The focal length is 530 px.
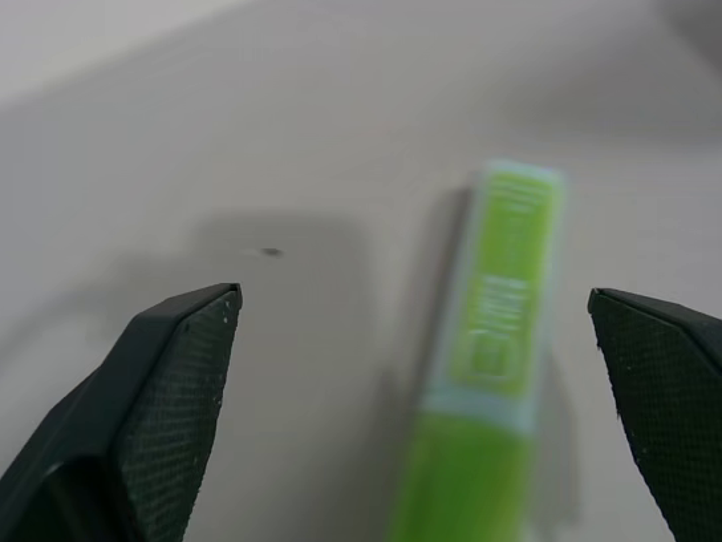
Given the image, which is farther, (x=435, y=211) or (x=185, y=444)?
(x=435, y=211)

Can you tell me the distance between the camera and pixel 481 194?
14.0 cm

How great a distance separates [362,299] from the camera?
0.134 metres

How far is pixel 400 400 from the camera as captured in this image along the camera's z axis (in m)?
0.120

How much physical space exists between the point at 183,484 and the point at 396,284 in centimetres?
7.6

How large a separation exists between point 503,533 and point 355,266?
7.3 centimetres

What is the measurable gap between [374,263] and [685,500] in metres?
0.088

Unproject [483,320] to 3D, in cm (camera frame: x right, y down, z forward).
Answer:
(2.8, 1.2, 12.0)

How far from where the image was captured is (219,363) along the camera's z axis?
0.092 meters

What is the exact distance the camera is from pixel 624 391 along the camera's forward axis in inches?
3.47

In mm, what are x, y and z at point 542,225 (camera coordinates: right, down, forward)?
(47, -12, 134)

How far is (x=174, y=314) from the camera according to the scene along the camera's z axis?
7.8 cm

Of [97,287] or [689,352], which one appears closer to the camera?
[689,352]

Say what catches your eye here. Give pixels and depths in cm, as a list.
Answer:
- highlighter (487, 389): 11.0 cm

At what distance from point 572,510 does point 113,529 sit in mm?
85

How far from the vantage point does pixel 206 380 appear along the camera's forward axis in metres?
0.085

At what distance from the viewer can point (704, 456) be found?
6.7 centimetres
